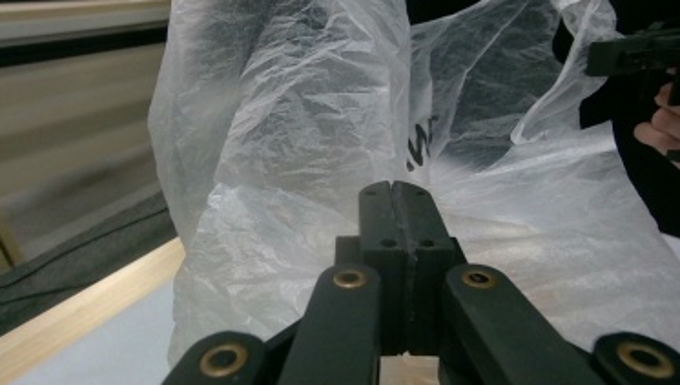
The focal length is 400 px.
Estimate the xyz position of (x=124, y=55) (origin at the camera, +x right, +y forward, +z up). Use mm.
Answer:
(-797, 1485, 508)

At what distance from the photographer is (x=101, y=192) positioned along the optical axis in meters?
1.76

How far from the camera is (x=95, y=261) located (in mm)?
1392

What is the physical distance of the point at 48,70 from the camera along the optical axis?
4.204 feet

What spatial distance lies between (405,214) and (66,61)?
159.4 centimetres

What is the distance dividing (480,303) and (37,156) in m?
1.64

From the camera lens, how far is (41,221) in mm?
1552

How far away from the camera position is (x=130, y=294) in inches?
15.51

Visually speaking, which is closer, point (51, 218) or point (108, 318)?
point (108, 318)

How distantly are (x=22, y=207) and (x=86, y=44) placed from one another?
1.00m

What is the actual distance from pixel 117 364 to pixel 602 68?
416mm

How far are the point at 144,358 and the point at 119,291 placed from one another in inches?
4.31

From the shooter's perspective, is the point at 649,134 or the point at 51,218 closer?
the point at 649,134

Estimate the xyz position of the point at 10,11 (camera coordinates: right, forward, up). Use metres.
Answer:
(-0.940, 1.154, 0.516)

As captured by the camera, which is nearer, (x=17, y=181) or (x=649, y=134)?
(x=649, y=134)

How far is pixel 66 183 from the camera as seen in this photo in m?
1.76

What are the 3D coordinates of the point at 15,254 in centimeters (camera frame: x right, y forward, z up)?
(-108.6, 135.6, -20.7)

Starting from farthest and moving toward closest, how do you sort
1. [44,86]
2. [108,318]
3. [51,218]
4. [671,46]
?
[51,218]
[44,86]
[108,318]
[671,46]

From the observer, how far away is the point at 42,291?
127.1cm

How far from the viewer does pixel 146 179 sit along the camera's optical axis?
189.0cm

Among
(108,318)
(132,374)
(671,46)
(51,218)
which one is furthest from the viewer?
(51,218)

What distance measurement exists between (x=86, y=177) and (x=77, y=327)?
5.669ft

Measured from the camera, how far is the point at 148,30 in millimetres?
1084
